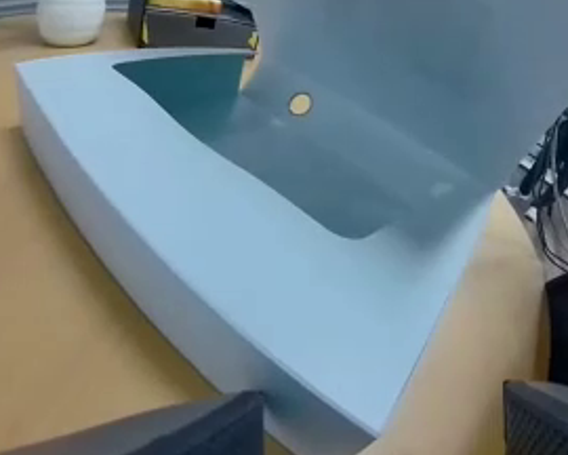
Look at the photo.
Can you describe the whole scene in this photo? A large, pale blue-grey object with a recessed area and a raised panel rests on a light brown table. Behind it are a rounded white object and a dark box with yellow markings, and some cables are visible at the right. Dark gripper parts show along the bottom edge.
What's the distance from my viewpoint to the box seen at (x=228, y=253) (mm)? 106 millimeters.
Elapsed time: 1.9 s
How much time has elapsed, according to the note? 1.9 seconds
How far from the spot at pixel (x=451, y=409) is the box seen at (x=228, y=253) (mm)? 143 millimeters.
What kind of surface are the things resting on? A light brown tabletop
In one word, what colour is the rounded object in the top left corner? White
